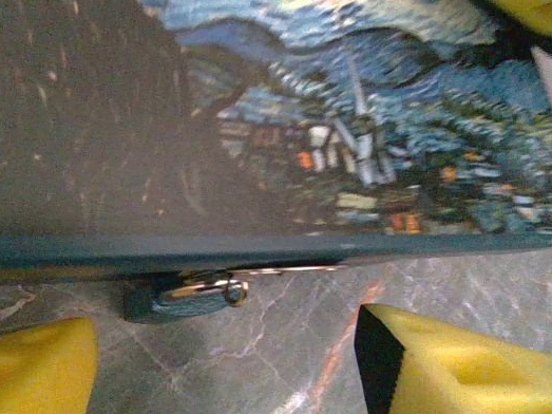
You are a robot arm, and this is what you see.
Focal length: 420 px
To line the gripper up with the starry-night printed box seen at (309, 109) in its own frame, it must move 5.1 centimetres up.
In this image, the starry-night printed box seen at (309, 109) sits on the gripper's right.
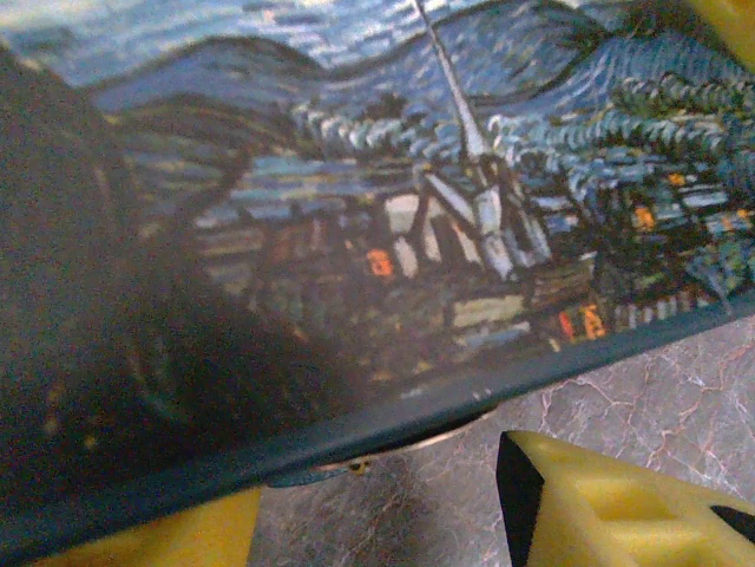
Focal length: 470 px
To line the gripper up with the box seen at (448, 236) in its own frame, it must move 5.6 centimetres up.
